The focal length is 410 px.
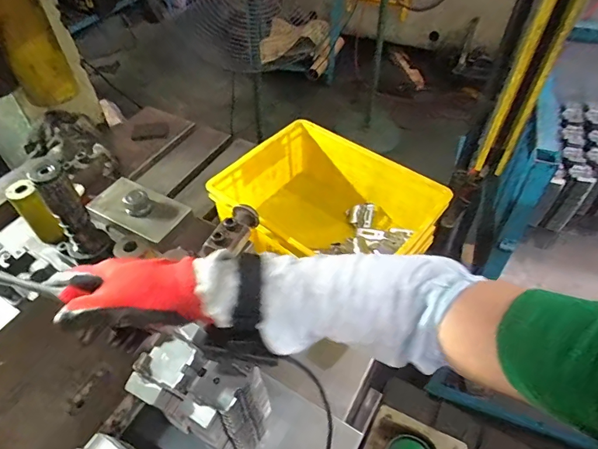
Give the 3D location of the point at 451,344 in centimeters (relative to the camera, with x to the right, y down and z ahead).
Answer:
(11.8, 9.3, 32.6)

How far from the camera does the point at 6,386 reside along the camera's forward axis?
432mm

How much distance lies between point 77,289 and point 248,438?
10.89 inches

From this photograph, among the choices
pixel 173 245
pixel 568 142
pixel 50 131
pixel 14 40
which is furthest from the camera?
pixel 568 142

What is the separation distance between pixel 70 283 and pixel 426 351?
1.049 ft

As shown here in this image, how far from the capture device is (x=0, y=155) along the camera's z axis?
1078 millimetres

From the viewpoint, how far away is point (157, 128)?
1053 millimetres

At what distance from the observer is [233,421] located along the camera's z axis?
0.458 meters

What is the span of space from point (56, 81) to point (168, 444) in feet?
1.536

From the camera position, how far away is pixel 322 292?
13.60 inches

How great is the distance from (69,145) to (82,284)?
610 millimetres

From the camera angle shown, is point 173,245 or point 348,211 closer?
point 173,245

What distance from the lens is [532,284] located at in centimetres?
105.3

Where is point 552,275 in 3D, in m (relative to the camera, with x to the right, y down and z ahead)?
(0.647, 0.129, 1.084)

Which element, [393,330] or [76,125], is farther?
[76,125]

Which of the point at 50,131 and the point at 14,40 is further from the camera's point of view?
the point at 50,131

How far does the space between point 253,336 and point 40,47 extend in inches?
11.11

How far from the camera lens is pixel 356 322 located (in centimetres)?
35.8

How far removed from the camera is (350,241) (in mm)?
751

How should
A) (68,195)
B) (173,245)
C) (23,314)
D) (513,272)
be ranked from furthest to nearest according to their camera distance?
(513,272)
(173,245)
(68,195)
(23,314)

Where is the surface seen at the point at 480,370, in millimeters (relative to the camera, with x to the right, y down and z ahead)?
(137, 111, 320)

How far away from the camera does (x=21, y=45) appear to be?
289 mm

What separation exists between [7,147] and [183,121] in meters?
0.456
